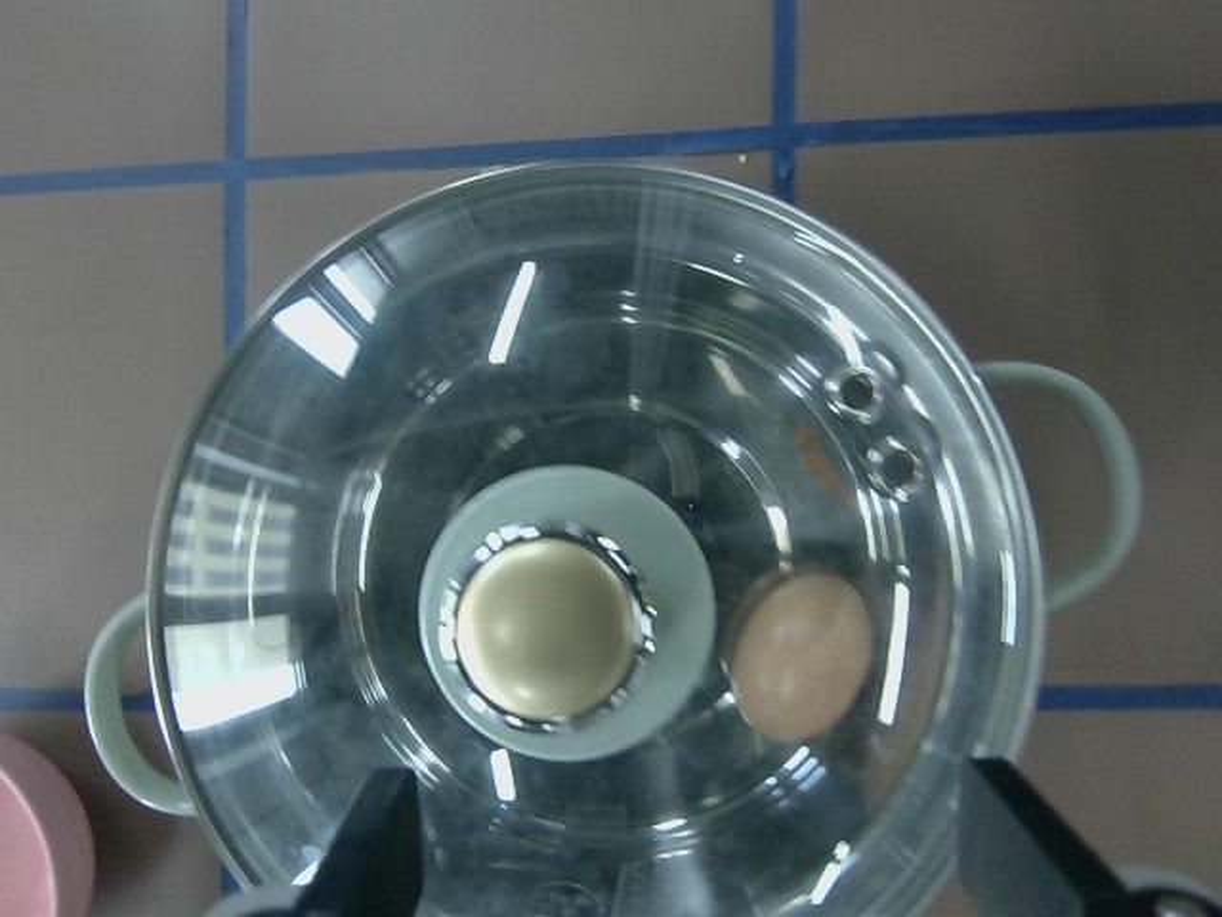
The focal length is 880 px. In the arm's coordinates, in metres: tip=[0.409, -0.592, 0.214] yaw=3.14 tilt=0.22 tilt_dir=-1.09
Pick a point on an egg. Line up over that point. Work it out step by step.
Egg: at (804, 648)
Where the gripper would land: (699, 647)
Error right in the image ≈ 0.036 m
Error up in the image ≈ 0.008 m
Image right, in the arm's axes = (cos(yaw), sin(yaw)) = (cos(3.14), sin(3.14)) = (-1.000, 0.002)
Image up, in the arm's axes = (-sin(yaw), cos(yaw)) = (-0.002, -1.000)
Move = error right * image right + error up * image up = 0.036 * (-1.000, 0.002) + 0.008 * (-0.002, -1.000) = (-0.036, -0.008) m
Target = tip + move = (0.409, -0.592) + (-0.036, -0.008) = (0.373, -0.600) m
Distance to move = sqrt((-0.036)^2 + (-0.008)^2) = 0.037 m
Already lined up (within 0.02 m)? 0.037 >= 0.02, so no
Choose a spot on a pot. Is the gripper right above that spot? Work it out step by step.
Pot: at (596, 501)
Where the gripper would land: (699, 647)
Error right in the image ≈ -0.021 m
Error up in the image ≈ 0.054 m
Image right, in the arm's axes = (cos(yaw), sin(yaw)) = (cos(3.14), sin(3.14)) = (-1.000, 0.002)
Image up, in the arm's axes = (-sin(yaw), cos(yaw)) = (-0.002, -1.000)
Move = error right * image right + error up * image up = -0.021 * (-1.000, 0.002) + 0.054 * (-0.002, -1.000) = (0.021, -0.054) m
Target = tip + move = (0.409, -0.592) + (0.021, -0.054) = (0.430, -0.646) m
Distance to move = sqrt(0.021^2 + (-0.054)^2) = 0.058 m
Lined up (within 0.02 m)? 0.058 >= 0.02, so no
